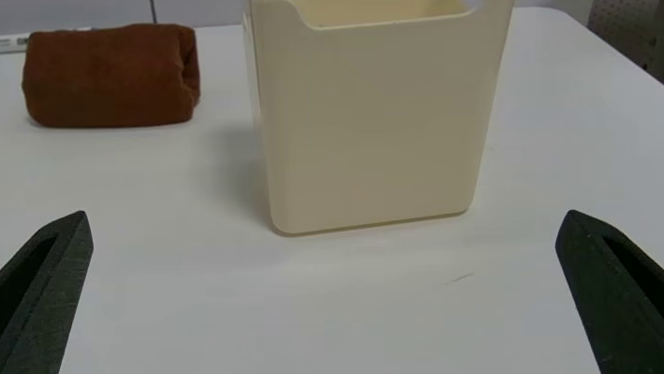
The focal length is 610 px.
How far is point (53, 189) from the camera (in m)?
0.38
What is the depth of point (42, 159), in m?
0.41
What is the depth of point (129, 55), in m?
0.42
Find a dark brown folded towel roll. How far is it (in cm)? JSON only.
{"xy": [112, 75], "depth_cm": 41.8}
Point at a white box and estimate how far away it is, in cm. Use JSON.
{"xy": [375, 85], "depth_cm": 27.0}
